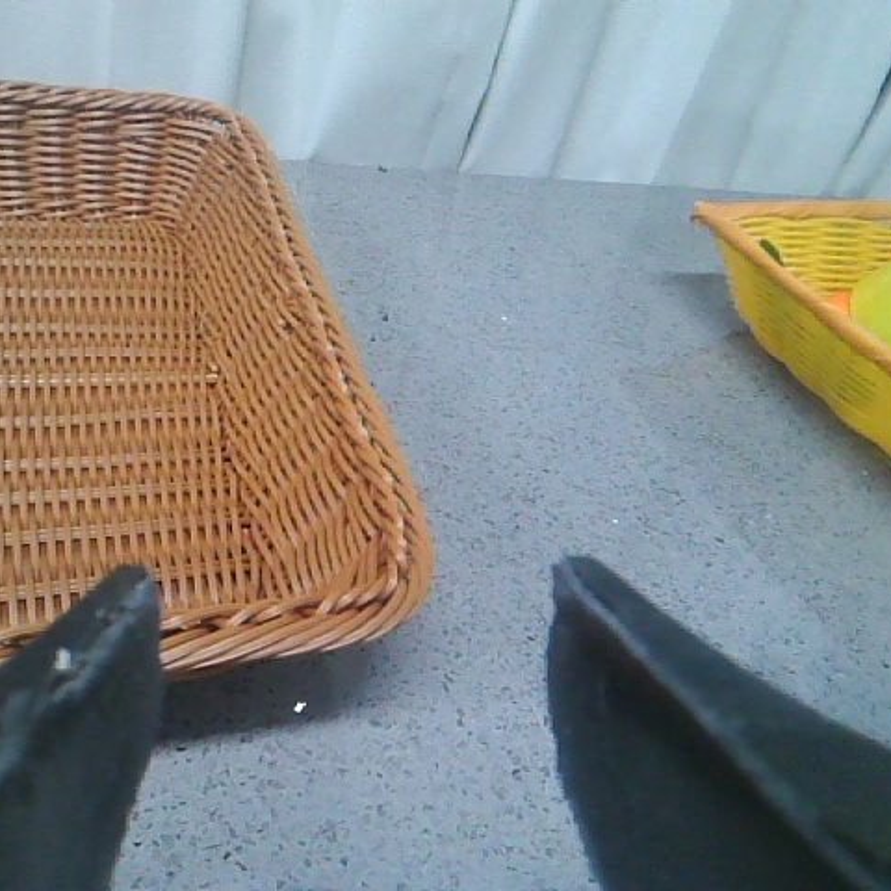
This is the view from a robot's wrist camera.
Give me the depth of the brown basket at <316, 374>. (in mm) Answer in a sentence. The z-distance from the camera to the brown basket at <316, 374> is 327mm.
Sideways distance, fingertips to the brown basket at <316, 374>? (in mm) Answer in a sentence. The side-to-side move that centers the gripper on the brown basket at <316, 374> is 10mm left.
